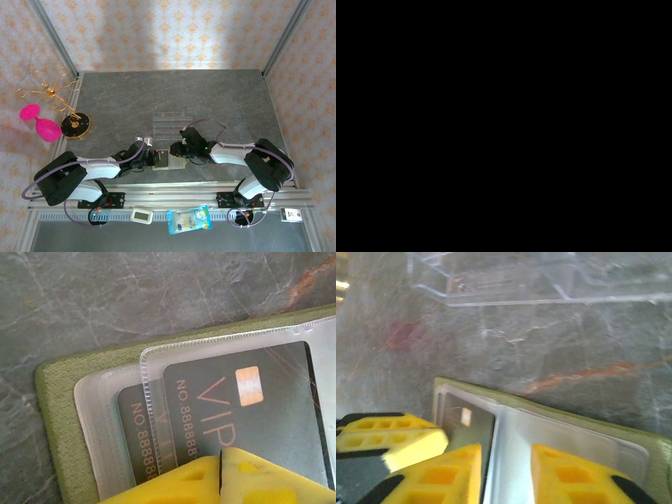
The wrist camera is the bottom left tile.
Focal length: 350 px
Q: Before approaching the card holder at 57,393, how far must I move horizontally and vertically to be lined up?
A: Left: 4.1 centimeters, up: 2.4 centimeters.
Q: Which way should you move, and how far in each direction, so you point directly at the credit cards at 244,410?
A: Right: 0.5 centimeters, up: 0.8 centimeters.
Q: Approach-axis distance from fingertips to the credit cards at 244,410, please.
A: Approximately 1.6 centimeters.
